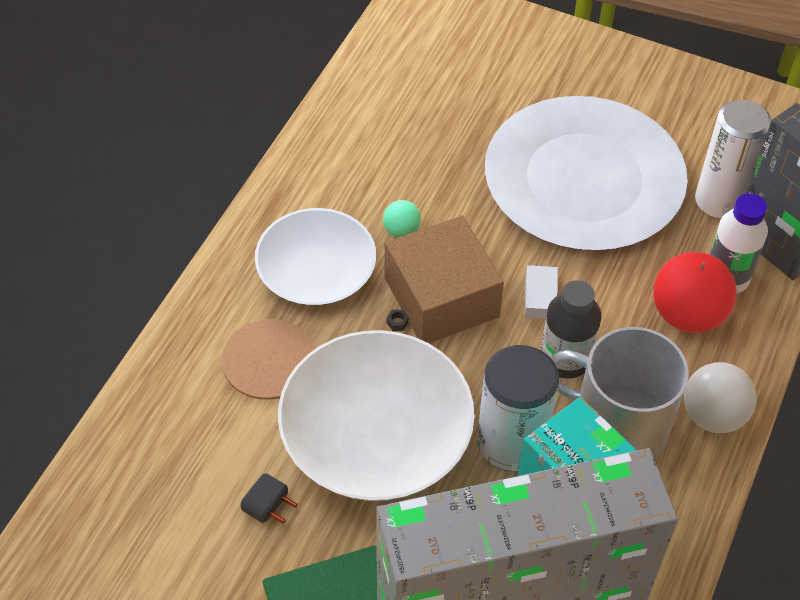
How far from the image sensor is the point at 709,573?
1241 millimetres

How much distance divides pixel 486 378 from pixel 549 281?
221 millimetres

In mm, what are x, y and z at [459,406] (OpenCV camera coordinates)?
(56, 100, 1297)

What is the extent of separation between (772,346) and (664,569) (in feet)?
0.90

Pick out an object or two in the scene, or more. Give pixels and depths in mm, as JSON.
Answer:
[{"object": "nut", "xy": [397, 315], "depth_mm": 1395}, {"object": "coaster", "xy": [264, 357], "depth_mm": 1365}]

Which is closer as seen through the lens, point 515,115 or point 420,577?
point 420,577

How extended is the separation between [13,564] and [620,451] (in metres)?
0.55

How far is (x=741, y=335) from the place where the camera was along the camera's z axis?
4.562ft

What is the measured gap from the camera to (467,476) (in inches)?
50.99

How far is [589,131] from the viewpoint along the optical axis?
1.54m

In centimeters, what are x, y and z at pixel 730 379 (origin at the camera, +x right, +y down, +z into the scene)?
(30.6, 7.4, 128.1)

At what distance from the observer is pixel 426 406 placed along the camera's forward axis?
1326 millimetres

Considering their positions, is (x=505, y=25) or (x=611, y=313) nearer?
(x=611, y=313)

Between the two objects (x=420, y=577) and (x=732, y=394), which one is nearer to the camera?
(x=420, y=577)

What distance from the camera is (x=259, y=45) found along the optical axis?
2.89 metres

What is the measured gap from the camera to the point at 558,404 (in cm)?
134.2

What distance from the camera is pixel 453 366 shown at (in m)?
1.30

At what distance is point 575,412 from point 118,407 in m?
0.46
